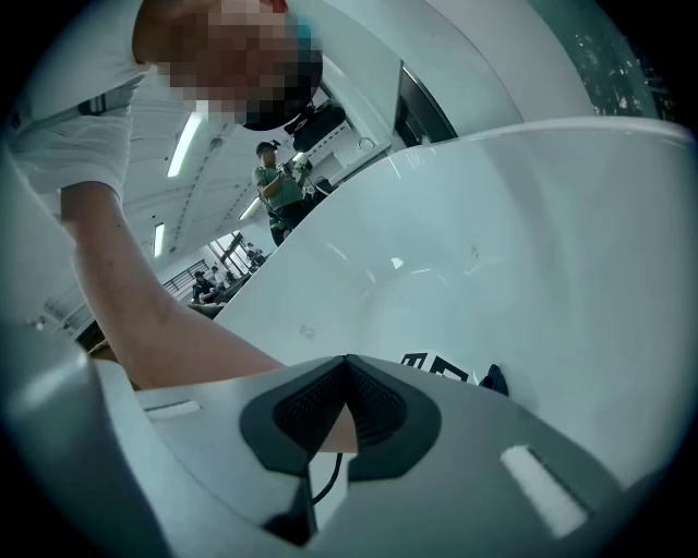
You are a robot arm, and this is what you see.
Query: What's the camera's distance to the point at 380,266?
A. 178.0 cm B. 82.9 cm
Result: B
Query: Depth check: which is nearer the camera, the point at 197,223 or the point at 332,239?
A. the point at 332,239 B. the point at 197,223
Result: A
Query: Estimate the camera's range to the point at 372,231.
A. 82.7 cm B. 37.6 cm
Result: A
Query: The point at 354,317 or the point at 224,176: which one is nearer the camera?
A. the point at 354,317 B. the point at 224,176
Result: A
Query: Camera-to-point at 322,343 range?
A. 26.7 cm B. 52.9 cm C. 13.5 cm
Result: B
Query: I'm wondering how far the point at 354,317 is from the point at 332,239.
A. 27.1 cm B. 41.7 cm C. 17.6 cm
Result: B
